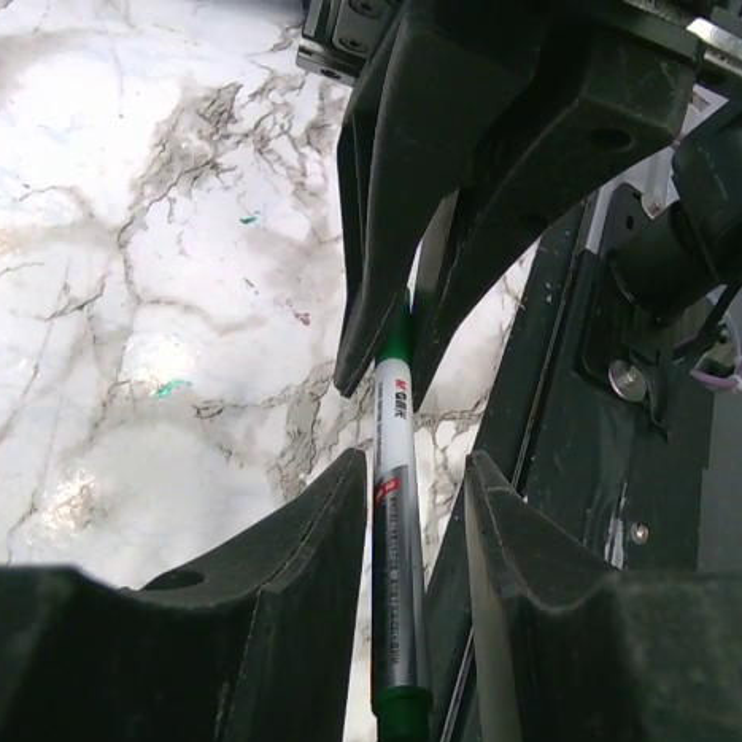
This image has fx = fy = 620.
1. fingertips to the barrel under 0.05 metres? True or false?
True
